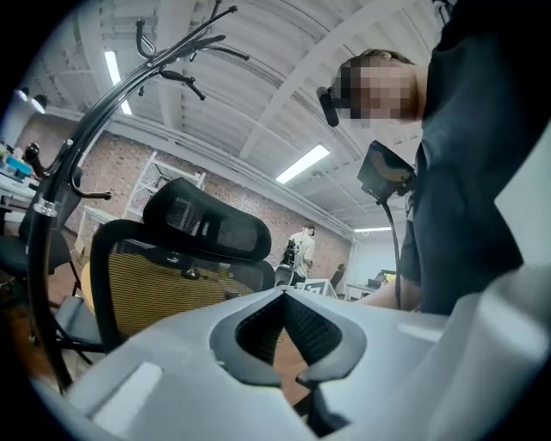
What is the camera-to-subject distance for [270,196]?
10.439ft

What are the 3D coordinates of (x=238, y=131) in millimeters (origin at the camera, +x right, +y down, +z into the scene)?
(-772, -1755, 2099)

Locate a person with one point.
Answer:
(301, 251)

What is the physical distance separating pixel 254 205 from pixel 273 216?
55.8 centimetres

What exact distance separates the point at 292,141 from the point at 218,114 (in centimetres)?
142.1

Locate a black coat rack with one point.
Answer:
[87, 129]

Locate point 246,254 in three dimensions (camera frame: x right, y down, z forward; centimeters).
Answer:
(-10.2, 9.7, 39.8)

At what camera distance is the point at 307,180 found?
3.023 m

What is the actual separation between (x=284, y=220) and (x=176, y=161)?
9.611 feet

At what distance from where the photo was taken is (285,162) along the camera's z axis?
8.478ft

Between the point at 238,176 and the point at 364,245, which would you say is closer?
the point at 238,176

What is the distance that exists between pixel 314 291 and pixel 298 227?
3.372 meters

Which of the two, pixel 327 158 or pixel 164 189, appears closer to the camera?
pixel 164 189

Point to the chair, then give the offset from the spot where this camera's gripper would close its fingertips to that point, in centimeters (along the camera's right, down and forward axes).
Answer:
(171,276), offset (-26.5, 7.4, 13.7)

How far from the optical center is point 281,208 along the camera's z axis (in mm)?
3394

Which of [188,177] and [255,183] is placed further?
[255,183]

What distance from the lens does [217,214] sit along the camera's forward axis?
13.83 inches

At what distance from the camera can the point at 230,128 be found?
2055 millimetres

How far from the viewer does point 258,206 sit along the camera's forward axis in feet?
10.112

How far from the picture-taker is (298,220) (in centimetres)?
361.5
